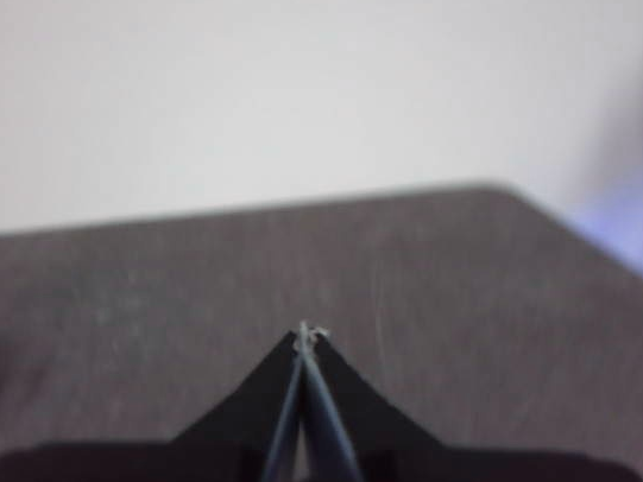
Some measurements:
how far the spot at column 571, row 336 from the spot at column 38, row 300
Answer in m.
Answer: Approx. 0.530 m
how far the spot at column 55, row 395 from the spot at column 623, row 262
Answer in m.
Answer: Approx. 0.571 m
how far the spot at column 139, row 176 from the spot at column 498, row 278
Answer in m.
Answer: Approx. 0.497 m
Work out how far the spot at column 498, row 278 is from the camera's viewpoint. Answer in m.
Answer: Approx. 0.569 m
